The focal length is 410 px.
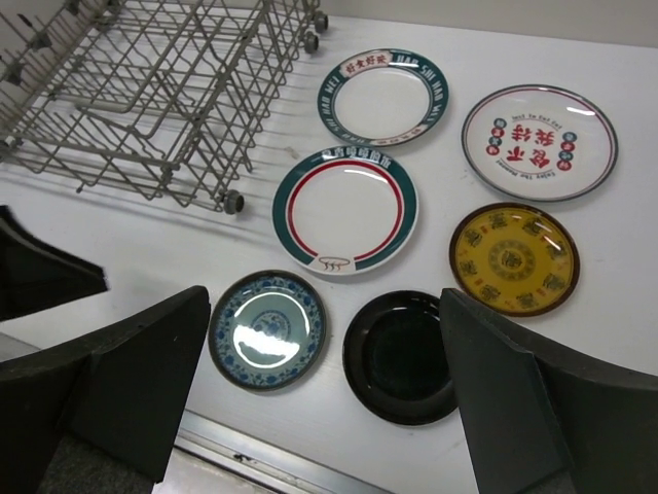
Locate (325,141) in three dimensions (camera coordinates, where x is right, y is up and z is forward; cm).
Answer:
(-1.9, 15.7, 61.9)

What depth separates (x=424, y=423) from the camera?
0.427 metres

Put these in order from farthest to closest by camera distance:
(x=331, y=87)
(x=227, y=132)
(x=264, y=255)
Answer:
(x=331, y=87) > (x=227, y=132) > (x=264, y=255)

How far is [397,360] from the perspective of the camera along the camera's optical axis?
18.49 inches

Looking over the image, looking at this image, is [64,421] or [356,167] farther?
[356,167]

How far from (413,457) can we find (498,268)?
0.790 ft

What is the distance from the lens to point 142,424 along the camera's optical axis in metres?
0.100

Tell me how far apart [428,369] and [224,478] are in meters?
0.256

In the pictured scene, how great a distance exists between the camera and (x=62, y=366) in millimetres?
75

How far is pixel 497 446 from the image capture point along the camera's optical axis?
95mm

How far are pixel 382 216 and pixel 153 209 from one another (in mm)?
350

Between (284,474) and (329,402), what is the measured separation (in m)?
0.090

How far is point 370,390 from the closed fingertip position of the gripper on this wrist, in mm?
341

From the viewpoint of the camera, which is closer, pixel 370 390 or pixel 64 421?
pixel 64 421

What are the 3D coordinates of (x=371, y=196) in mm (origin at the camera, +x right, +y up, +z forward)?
(47, 67, 562)

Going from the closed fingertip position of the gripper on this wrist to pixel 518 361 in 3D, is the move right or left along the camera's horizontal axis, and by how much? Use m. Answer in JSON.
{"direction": "right", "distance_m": 0.043}

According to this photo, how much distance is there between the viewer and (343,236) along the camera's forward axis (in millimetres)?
543

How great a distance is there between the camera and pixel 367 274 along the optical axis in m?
0.522

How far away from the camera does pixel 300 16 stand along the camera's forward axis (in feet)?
2.355

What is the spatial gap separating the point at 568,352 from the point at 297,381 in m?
0.430

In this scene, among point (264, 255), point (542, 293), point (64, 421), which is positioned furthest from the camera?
point (264, 255)

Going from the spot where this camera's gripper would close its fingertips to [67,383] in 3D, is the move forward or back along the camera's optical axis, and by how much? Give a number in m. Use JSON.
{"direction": "back", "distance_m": 0.077}

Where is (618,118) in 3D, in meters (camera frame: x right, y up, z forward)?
(0.397, 0.177, 0.564)

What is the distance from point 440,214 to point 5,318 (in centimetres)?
47.5

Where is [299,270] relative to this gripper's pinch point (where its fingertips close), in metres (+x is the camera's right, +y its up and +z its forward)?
(-0.045, -0.016, 0.389)

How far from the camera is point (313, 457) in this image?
17.47 inches
